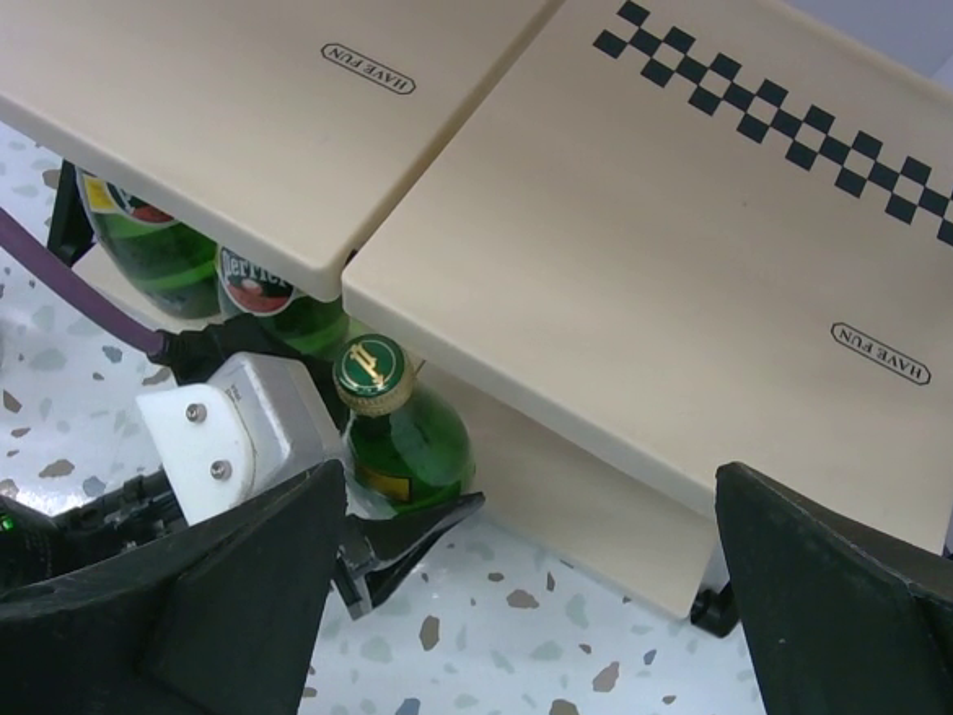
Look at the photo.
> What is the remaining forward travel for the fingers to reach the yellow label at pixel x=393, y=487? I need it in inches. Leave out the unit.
3.1
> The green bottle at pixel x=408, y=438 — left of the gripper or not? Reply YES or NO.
YES
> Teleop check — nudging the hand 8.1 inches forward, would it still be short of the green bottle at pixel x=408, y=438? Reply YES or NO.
NO
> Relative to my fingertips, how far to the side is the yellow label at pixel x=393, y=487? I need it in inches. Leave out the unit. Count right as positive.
-2.5
